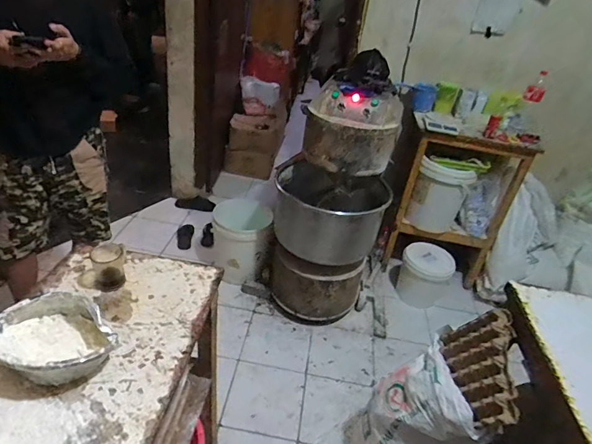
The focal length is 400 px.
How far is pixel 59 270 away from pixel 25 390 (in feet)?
1.062

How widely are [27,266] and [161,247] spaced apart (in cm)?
89.6

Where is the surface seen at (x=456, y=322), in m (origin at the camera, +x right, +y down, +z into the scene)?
(0.808, 0.505, 2.018)

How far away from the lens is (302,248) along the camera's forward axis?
1.876 m

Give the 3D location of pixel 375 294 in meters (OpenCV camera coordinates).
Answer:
(0.418, 0.382, 2.118)

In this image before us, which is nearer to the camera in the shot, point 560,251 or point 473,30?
point 473,30

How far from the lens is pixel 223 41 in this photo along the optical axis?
8.426ft

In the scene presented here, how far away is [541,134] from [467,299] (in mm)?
907

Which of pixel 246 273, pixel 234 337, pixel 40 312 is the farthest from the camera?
pixel 246 273

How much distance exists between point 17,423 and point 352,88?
148.0 cm

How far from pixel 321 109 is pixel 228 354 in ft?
3.626

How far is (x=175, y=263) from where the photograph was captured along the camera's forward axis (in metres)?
1.029

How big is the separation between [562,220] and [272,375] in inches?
66.29

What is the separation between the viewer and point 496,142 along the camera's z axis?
1.806 metres

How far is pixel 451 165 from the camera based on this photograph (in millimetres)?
1901

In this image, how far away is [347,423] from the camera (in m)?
1.542

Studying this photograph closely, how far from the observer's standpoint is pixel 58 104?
1.232 metres

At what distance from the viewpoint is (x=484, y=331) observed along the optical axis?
1122 millimetres

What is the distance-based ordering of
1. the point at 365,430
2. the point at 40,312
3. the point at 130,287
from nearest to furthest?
the point at 40,312
the point at 130,287
the point at 365,430

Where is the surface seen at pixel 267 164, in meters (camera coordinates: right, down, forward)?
(-0.210, -0.418, 2.919)

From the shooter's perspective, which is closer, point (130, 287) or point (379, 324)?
point (130, 287)

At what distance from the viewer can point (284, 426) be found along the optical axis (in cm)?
150.8

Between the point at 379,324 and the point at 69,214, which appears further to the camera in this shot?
the point at 379,324
